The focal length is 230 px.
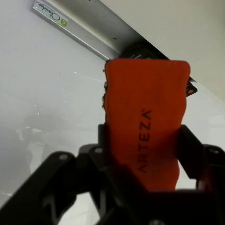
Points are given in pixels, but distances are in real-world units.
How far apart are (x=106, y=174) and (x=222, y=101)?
25.94 inches

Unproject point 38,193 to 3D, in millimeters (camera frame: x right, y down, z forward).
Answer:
(-29, 32, 89)

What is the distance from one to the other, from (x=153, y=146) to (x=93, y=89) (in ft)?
0.702

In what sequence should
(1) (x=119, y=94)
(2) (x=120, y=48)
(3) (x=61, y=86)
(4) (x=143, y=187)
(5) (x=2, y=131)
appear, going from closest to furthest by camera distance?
(4) (x=143, y=187) < (1) (x=119, y=94) < (5) (x=2, y=131) < (3) (x=61, y=86) < (2) (x=120, y=48)

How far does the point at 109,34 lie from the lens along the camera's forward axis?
0.359 metres

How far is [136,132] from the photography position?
0.154 metres

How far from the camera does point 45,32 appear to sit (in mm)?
311

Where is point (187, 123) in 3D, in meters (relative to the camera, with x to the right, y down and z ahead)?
(0.171, 0.026, 0.534)

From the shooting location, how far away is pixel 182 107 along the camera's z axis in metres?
0.153

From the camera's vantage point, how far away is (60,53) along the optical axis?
12.64 inches

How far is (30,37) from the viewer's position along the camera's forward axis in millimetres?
295

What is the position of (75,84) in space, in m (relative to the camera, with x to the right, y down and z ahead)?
(-0.054, -0.041, 0.334)

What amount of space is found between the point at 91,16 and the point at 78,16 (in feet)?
0.060

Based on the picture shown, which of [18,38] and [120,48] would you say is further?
[120,48]

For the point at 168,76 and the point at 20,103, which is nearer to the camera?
the point at 168,76

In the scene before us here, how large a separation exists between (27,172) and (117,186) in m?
0.222

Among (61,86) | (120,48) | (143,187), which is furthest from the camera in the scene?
(120,48)

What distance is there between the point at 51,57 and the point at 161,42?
1.020 feet

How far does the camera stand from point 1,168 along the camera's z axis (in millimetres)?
258

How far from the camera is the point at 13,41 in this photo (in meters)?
0.280

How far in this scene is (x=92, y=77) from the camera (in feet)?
1.165

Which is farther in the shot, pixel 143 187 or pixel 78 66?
pixel 78 66

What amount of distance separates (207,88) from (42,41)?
47.3 centimetres
